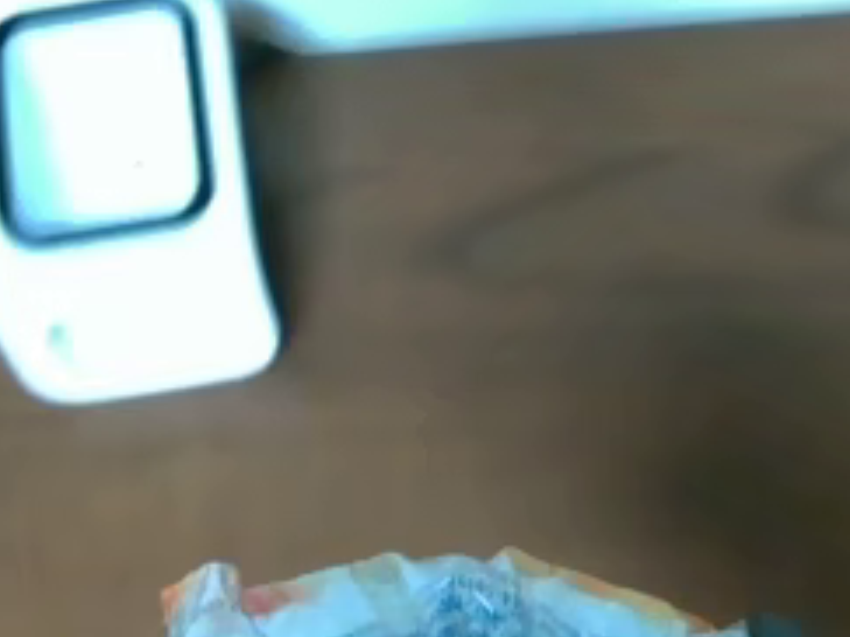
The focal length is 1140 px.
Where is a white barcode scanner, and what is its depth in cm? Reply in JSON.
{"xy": [110, 211], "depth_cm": 36.2}
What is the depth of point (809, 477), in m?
0.373
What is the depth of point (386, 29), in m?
0.472
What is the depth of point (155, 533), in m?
0.378
